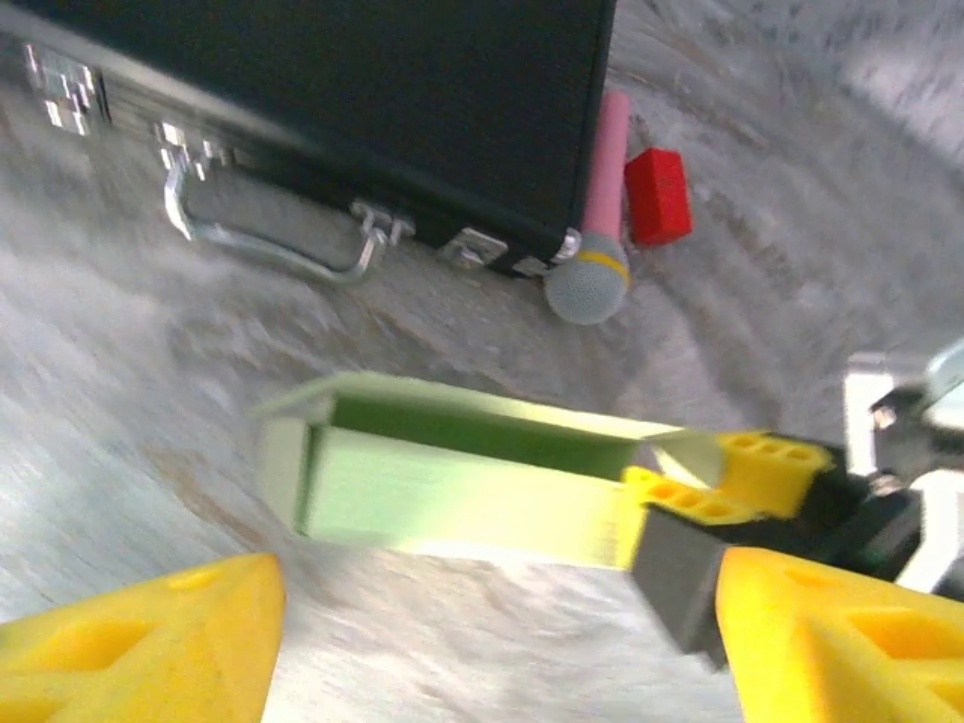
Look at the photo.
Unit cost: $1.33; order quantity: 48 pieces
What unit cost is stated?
$1.33 per piece
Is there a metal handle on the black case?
Yes, the black case has a metal handle.
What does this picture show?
A pale green open container held by a second yellow-and-black gripper, above a grey marbled surface with a black case, a pink toy-like microphone and a small red block, seen between two yellow gripper fingers.
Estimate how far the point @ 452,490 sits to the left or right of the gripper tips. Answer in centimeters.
left 1.6
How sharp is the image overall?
It is rather soft, with noticeable motion blur in places.
